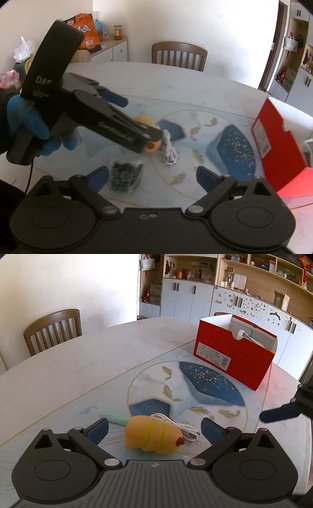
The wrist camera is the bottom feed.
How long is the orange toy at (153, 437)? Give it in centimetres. Roughly 7.5 centimetres.
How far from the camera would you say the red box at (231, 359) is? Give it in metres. Its depth is about 0.323 metres.
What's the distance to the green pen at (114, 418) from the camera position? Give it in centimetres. 22.9 centimetres from the camera.
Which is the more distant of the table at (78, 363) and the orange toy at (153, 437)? It would be the table.
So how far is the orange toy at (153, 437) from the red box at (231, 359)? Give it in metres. Roughly 0.273 metres in a straight line.
